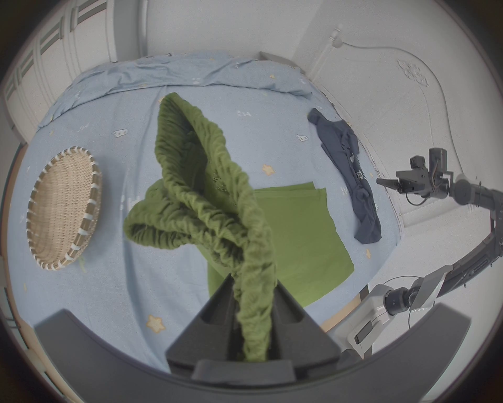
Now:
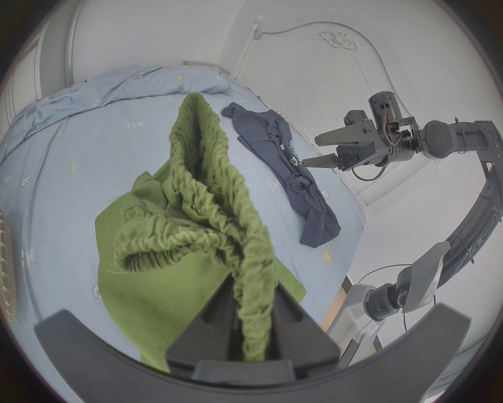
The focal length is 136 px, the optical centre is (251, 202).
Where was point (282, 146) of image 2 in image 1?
[351, 159]
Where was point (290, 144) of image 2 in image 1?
[357, 158]
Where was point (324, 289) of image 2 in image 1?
[361, 275]
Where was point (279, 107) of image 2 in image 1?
[350, 118]
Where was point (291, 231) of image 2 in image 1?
[350, 227]
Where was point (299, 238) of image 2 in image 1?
[354, 234]
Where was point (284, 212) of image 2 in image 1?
[348, 212]
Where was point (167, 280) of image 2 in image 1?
[282, 237]
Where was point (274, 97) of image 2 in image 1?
[347, 107]
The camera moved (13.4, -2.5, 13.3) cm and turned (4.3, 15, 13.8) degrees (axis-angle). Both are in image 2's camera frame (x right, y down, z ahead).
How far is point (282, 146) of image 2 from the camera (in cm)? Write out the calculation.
Same point in image 1: (351, 159)
Lens distortion: too large to triangulate
Estimated depth ~ 50.4 cm
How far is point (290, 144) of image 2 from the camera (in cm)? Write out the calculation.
Same point in image 1: (357, 158)
Lens distortion: too large to triangulate
Estimated depth ~ 54.5 cm
